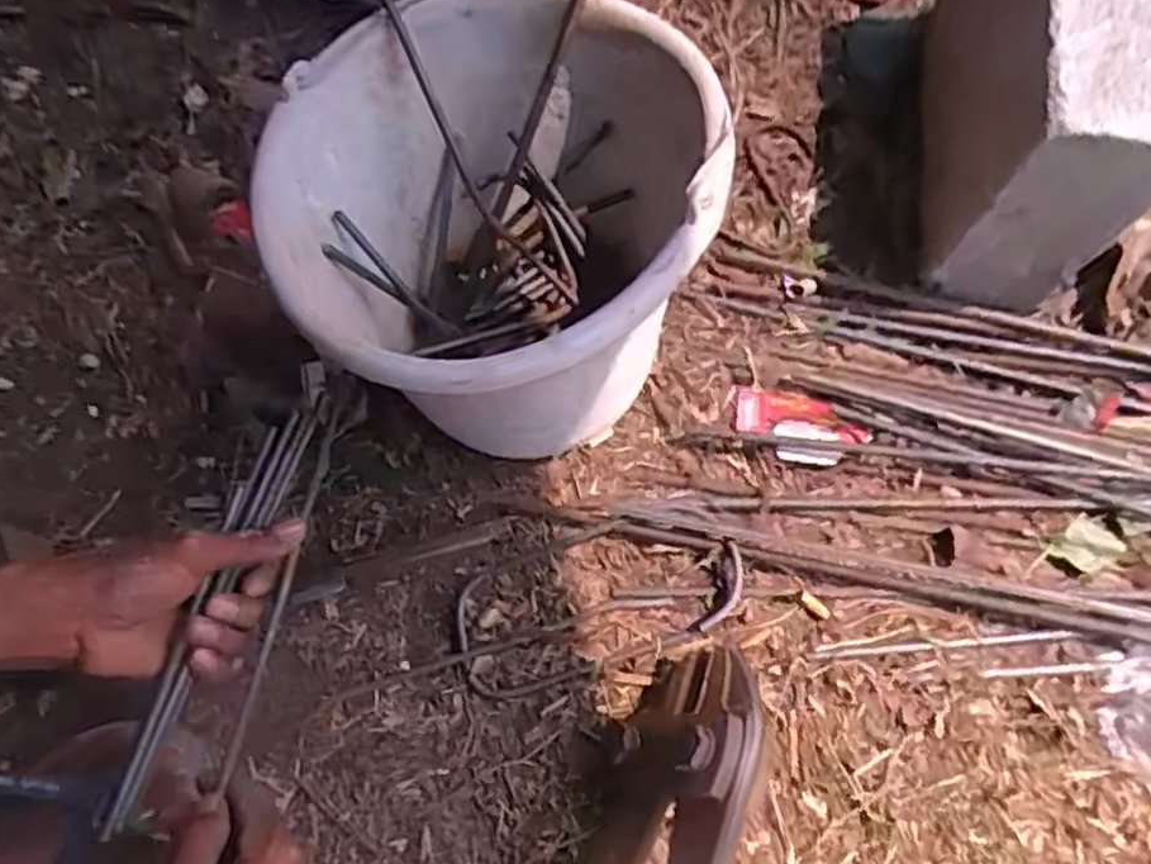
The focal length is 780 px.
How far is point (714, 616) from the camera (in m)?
0.528
